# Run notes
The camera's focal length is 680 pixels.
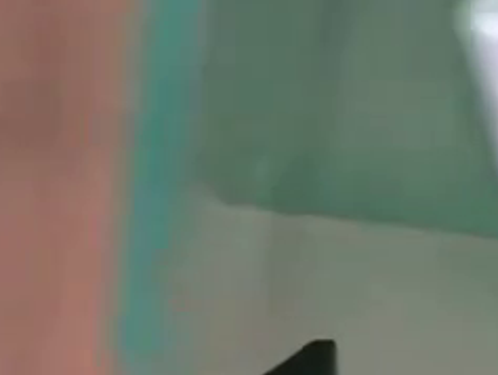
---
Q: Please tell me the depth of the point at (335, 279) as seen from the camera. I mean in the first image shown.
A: Roughly 20.6 centimetres
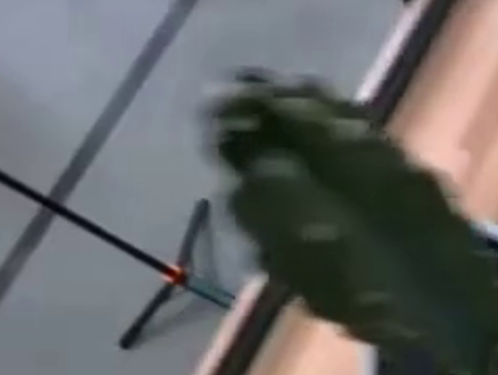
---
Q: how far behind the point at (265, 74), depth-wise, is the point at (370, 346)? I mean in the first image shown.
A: Roughly 4.4 centimetres
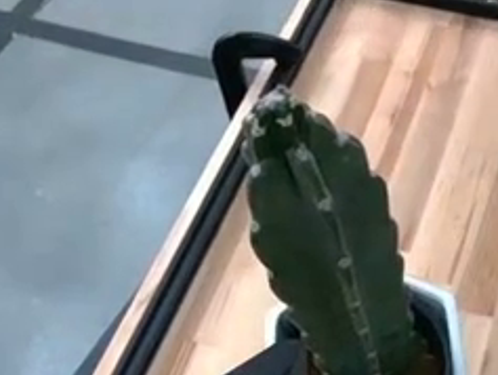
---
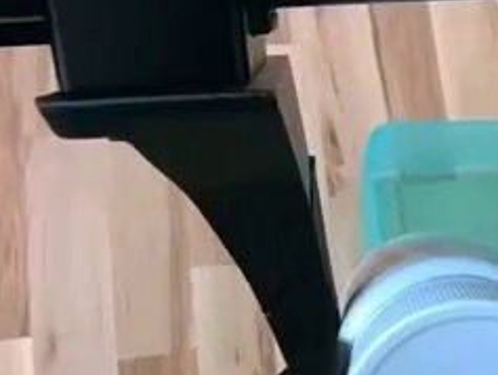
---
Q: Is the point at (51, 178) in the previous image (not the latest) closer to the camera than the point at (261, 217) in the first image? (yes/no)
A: No
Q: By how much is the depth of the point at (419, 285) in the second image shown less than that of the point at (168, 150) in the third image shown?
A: 166.1 centimetres
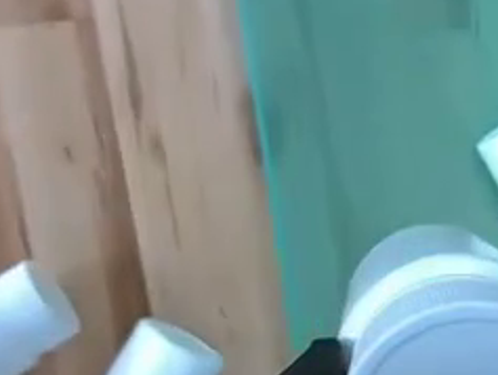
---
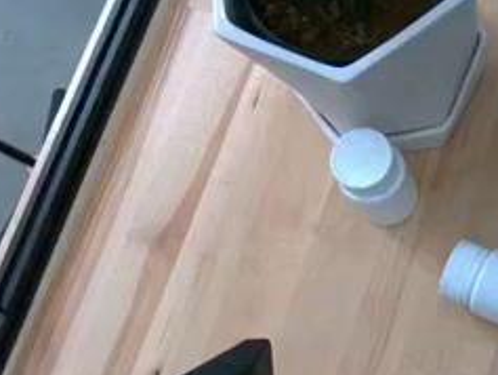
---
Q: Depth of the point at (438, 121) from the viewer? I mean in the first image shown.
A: Roughly 18.1 centimetres
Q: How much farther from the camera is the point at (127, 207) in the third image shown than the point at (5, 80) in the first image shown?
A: 163.0 centimetres
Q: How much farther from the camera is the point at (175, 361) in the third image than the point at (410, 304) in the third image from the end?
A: 51.5 centimetres
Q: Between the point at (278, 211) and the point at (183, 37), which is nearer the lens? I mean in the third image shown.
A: The point at (278, 211)
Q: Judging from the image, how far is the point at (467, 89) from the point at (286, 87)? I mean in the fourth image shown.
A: Roughly 39.9 centimetres
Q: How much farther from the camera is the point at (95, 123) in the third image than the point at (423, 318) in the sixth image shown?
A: 159.9 centimetres
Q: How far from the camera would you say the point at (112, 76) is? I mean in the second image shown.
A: Roughly 216.1 centimetres
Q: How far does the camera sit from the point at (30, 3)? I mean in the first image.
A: Roughly 16.8 centimetres
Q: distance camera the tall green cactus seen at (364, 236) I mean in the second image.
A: Roughly 20.8 centimetres
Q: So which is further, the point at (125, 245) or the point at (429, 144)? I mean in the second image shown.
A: The point at (125, 245)
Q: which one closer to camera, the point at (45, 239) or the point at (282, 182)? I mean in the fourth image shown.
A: The point at (282, 182)
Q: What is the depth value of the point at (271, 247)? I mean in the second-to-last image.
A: Roughly 33.2 centimetres
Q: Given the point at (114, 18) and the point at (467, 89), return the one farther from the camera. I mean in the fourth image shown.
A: The point at (467, 89)
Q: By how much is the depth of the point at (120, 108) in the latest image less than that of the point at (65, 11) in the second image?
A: 186.3 centimetres
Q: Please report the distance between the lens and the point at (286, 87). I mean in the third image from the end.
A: Roughly 10.2 centimetres
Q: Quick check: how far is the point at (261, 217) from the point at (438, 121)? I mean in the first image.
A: Roughly 5.6 centimetres
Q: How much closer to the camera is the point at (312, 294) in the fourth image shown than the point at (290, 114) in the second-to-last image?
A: 22.7 centimetres
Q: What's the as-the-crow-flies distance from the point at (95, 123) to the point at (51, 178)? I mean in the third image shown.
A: Roughly 19.6 centimetres
